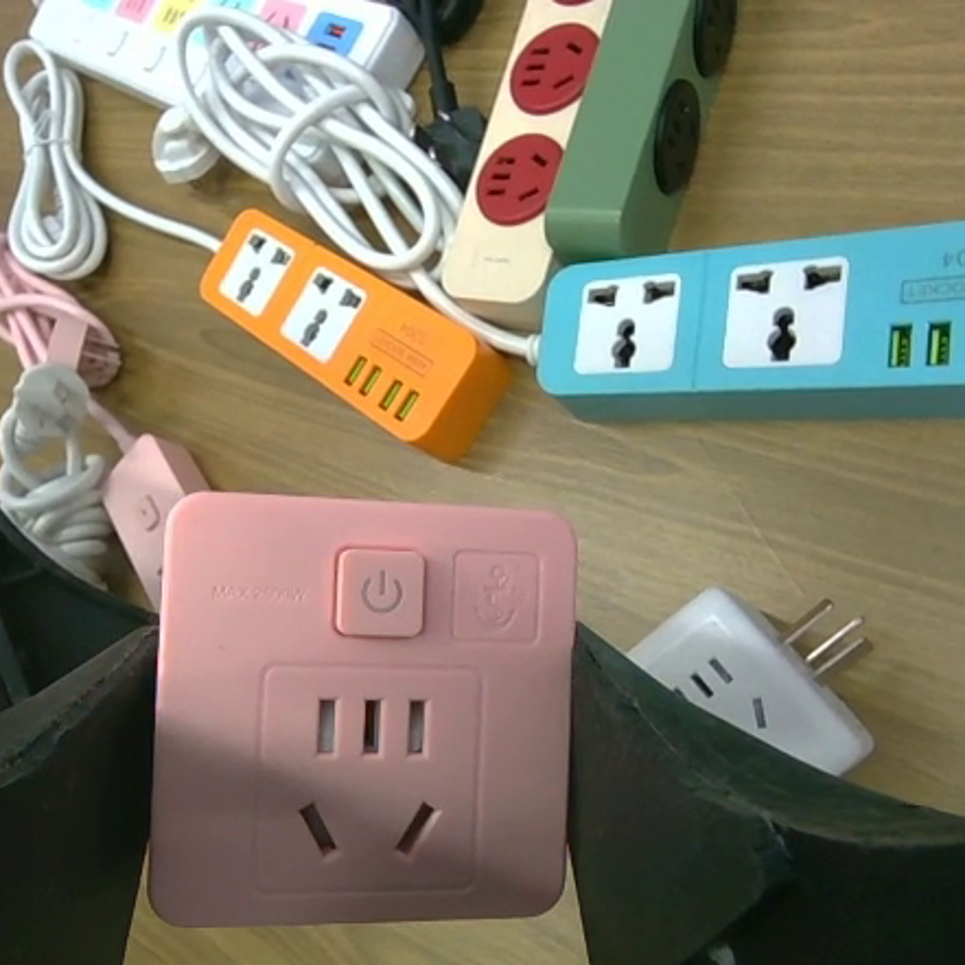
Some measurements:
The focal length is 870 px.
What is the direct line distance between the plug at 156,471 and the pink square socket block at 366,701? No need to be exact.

~32 centimeters

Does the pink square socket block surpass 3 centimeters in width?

yes

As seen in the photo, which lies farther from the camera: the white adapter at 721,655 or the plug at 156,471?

the plug

